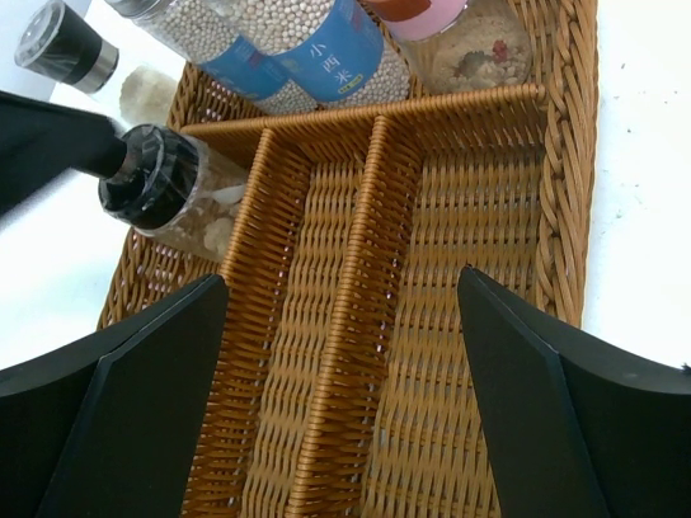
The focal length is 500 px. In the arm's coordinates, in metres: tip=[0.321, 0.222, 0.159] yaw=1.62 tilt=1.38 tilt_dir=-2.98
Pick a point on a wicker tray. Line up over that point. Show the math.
Wicker tray: pixel (343, 409)
Spot straight below the gripper: (487, 356)
Offset right in the picture ≈ -0.062 m
Offset up in the picture ≈ -0.023 m
Picture right, in the arm's axes = (cos(yaw), sin(yaw)) = (cos(1.62), sin(1.62)) = (-0.049, 0.999)
Picture up, in the arm's axes = (-sin(yaw), cos(yaw)) = (-0.999, -0.049)
Move = offset right × picture right + offset up × picture up = -0.062 × (-0.049, 0.999) + (-0.023) × (-0.999, -0.049) = (0.026, -0.061) m
Target = tip + move = (0.321, 0.222) + (0.026, -0.061) = (0.347, 0.161) m
Distance to move = √(0.026² + (-0.061)²) = 0.066 m
Lined up already (within 0.02 m)? 0.066 ≥ 0.02, so no
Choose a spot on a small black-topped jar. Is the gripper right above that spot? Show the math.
Small black-topped jar: pixel (179, 191)
Spot straight below the gripper: (487, 356)
Offset right in the picture ≈ -0.127 m
Offset up in the picture ≈ 0.088 m
Picture right, in the arm's axes = (cos(yaw), sin(yaw)) = (cos(1.62), sin(1.62)) = (-0.049, 0.999)
Picture up, in the arm's axes = (-sin(yaw), cos(yaw)) = (-0.999, -0.049)
Move = offset right × picture right + offset up × picture up = -0.127 × (-0.049, 0.999) + 0.088 × (-0.999, -0.049) = (-0.082, -0.131) m
Target = tip + move = (0.321, 0.222) + (-0.082, -0.131) = (0.239, 0.091) m
Distance to move = √((-0.082)² + (-0.131)²) = 0.155 m
Lined up (within 0.02 m)? 0.155 ≥ 0.02, so no
